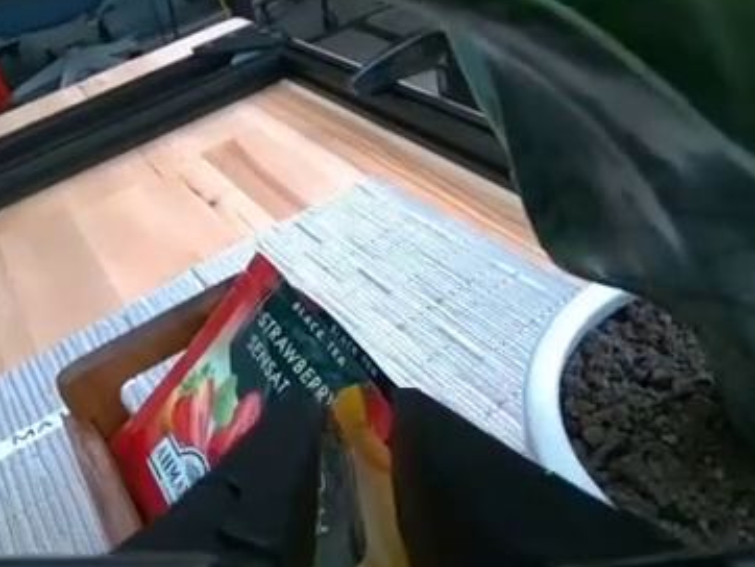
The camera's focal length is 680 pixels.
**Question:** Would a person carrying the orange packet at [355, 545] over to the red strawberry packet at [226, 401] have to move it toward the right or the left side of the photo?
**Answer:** Left.

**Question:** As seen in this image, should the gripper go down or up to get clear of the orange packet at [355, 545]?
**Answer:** Up.

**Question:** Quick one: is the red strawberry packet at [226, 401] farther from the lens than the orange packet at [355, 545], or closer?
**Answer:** Farther.

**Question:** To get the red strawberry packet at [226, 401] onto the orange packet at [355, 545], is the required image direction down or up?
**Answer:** Down.

